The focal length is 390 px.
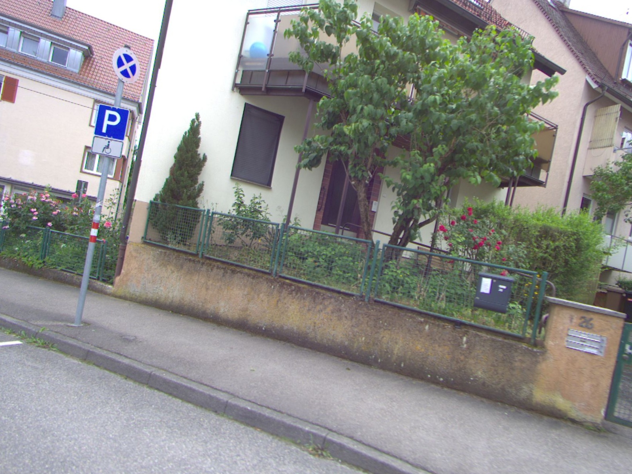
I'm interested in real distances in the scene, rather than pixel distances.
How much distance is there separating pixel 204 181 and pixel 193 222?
91 cm

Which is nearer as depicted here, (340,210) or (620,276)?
(340,210)

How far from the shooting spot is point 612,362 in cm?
388

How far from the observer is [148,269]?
22.8 ft

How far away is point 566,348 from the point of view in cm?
407

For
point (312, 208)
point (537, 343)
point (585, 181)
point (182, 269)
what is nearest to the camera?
point (537, 343)

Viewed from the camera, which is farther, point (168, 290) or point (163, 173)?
point (163, 173)

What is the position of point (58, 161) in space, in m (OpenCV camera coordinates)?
(-16.04, -4.54, 24.96)

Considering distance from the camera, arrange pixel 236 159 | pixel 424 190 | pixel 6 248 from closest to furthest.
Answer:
pixel 424 190
pixel 236 159
pixel 6 248

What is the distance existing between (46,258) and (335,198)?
6536 millimetres

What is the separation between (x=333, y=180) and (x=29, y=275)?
700cm

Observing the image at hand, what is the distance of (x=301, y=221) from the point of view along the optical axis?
337 inches

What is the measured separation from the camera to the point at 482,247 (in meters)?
5.38

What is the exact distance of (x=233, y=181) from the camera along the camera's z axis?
796 centimetres

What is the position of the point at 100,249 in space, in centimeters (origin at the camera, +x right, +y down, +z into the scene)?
(-430, 25, 793)

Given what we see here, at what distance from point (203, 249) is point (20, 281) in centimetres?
434

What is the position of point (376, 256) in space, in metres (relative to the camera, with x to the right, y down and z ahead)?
(0.81, 0.25, 5.20)

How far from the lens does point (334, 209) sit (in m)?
9.20

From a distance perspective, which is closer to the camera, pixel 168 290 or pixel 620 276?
pixel 168 290

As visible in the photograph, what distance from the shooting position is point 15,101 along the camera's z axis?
2392cm

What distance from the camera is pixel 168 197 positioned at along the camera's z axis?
6949 mm

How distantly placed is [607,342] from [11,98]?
1193 inches

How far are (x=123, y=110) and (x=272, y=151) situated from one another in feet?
11.4
